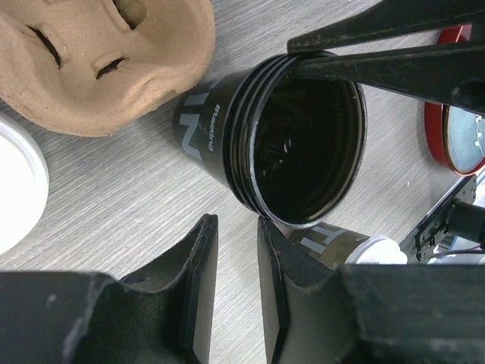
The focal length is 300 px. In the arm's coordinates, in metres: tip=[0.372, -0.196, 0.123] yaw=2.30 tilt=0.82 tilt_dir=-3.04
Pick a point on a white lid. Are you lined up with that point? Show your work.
White lid: at (24, 176)
Where the gripper would land if lowered vertically: (165, 178)
Offset right in the image: about -0.089 m
Offset up in the image: about 0.019 m
Image right, in the arm's axes = (cos(yaw), sin(yaw)) = (cos(2.30), sin(2.30)) = (-0.666, 0.746)
Image up, in the arm's axes = (-sin(yaw), cos(yaw)) = (-0.746, -0.666)
Move = offset right * image right + offset up * image up = -0.089 * (-0.666, 0.746) + 0.019 * (-0.746, -0.666) = (0.045, -0.079) m
Goal = tip + move = (0.372, -0.196) + (0.045, -0.079) = (0.417, -0.275) m
Length of the move = sqrt(0.045^2 + (-0.079)^2) = 0.091 m
Lined up (within 0.02 m)? 0.091 >= 0.02, so no
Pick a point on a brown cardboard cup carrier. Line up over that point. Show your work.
Brown cardboard cup carrier: at (88, 64)
Where the gripper would land if lowered vertically: (165, 178)
Offset right in the image: about -0.051 m
Offset up in the image: about 0.078 m
Image right, in the arm's axes = (cos(yaw), sin(yaw)) = (cos(2.30), sin(2.30)) = (-0.666, 0.746)
Image up, in the arm's axes = (-sin(yaw), cos(yaw)) = (-0.746, -0.666)
Move = offset right * image right + offset up * image up = -0.051 * (-0.666, 0.746) + 0.078 * (-0.746, -0.666) = (-0.024, -0.090) m
Goal = tip + move = (0.372, -0.196) + (-0.024, -0.090) = (0.348, -0.286) m
Length of the move = sqrt((-0.024)^2 + (-0.090)^2) = 0.093 m
Lined up before moving (within 0.02 m)? 0.093 >= 0.02, so no
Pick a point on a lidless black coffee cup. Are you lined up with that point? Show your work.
Lidless black coffee cup: at (280, 138)
Where the gripper would land if lowered vertically: (165, 178)
Offset right in the image: about 0.057 m
Offset up in the image: about 0.035 m
Image right, in the arm's axes = (cos(yaw), sin(yaw)) = (cos(2.30), sin(2.30)) = (-0.666, 0.746)
Image up, in the arm's axes = (-sin(yaw), cos(yaw)) = (-0.746, -0.666)
Move = offset right * image right + offset up * image up = 0.057 * (-0.666, 0.746) + 0.035 * (-0.746, -0.666) = (-0.064, 0.019) m
Goal = tip + move = (0.372, -0.196) + (-0.064, 0.019) = (0.308, -0.177) m
Length of the move = sqrt((-0.064)^2 + 0.019^2) = 0.067 m
Lined up (within 0.02 m)? 0.067 >= 0.02, so no
